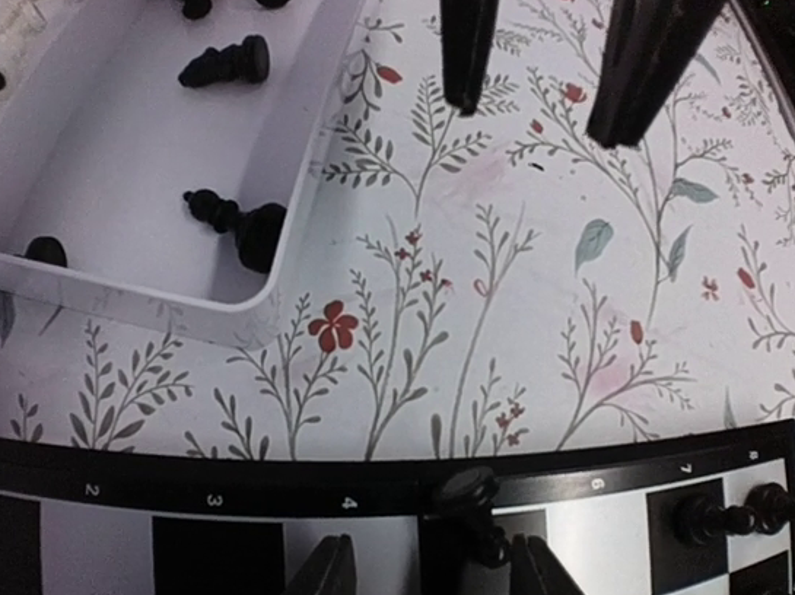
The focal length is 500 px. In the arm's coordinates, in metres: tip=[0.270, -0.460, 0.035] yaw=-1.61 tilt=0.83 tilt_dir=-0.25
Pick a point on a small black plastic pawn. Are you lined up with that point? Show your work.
Small black plastic pawn: at (463, 496)
Going straight down, the gripper lands at: (420, 549)
Error right in the picture ≈ 0.008 m
Error up in the picture ≈ 0.013 m
Picture right, in the arm's axes = (cos(yaw), sin(yaw)) = (cos(-1.61), sin(-1.61)) = (-0.039, -0.999)
Picture up, in the arm's axes = (-sin(yaw), cos(yaw)) = (0.999, -0.039)
Move = error right × picture right + error up × picture up = 0.008 × (-0.039, -0.999) + 0.013 × (0.999, -0.039) = (0.013, -0.008) m
Goal = tip + move = (0.270, -0.460) + (0.013, -0.008) = (0.283, -0.468) m
Length of the move = √(0.013² + (-0.008)²) = 0.015 m
Lined up (within 0.02 m)? 0.015 < 0.02, so yes
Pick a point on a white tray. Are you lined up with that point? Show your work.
White tray: at (91, 153)
Going straight down, the gripper lands at: (420, 549)
Error right in the picture ≈ -0.112 m
Error up in the picture ≈ 0.112 m
Picture right, in the arm's axes = (cos(yaw), sin(yaw)) = (cos(-1.61), sin(-1.61)) = (-0.039, -0.999)
Picture up, in the arm's axes = (-sin(yaw), cos(yaw)) = (0.999, -0.039)
Move = error right × picture right + error up × picture up = -0.112 × (-0.039, -0.999) + 0.112 × (0.999, -0.039) = (0.116, 0.108) m
Goal = tip + move = (0.270, -0.460) + (0.116, 0.108) = (0.386, -0.352) m
Length of the move = √(0.116² + 0.108²) = 0.158 m
Lined up (within 0.02 m)? 0.158 ≥ 0.02, so no
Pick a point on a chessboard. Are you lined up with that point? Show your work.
Chessboard: at (110, 557)
Going straight down, the gripper lands at: (420, 549)
Error right in the picture ≈ -0.075 m
Error up in the picture ≈ -0.008 m
Picture right, in the arm's axes = (cos(yaw), sin(yaw)) = (cos(-1.61), sin(-1.61)) = (-0.039, -0.999)
Picture up, in the arm's axes = (-sin(yaw), cos(yaw)) = (0.999, -0.039)
Move = error right × picture right + error up × picture up = -0.075 × (-0.039, -0.999) + (-0.008) × (0.999, -0.039) = (-0.005, 0.075) m
Goal = tip + move = (0.270, -0.460) + (-0.005, 0.075) = (0.265, -0.385) m
Length of the move = √((-0.005)² + 0.075²) = 0.075 m
Lined up (within 0.02 m)? 0.075 ≥ 0.02, so no
